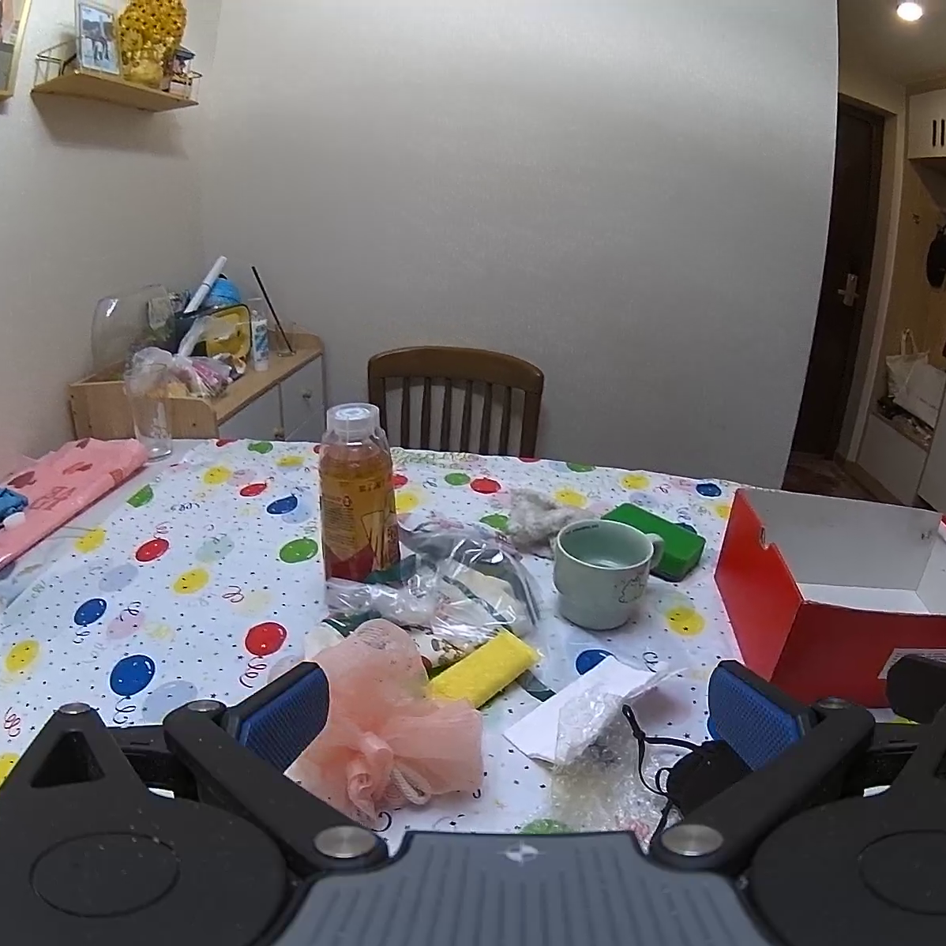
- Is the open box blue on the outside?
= No, it's red.
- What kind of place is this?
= It looks like a dining area inside a home.
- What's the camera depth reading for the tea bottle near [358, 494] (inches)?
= 18.0
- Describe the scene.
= A cluttered table stands near a plain light wall, holding a bottle of amber drink, a cup, a peach mesh pouf, crumpled plastic and an open box. A wooden chair is on the far side, with a small cabinet and a wall shelf to the left. A doorway area with a dark door is visible on the right, and the dark jaws of a gripper fill the bottom of the view.
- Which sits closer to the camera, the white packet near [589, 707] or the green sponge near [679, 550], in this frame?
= white packet
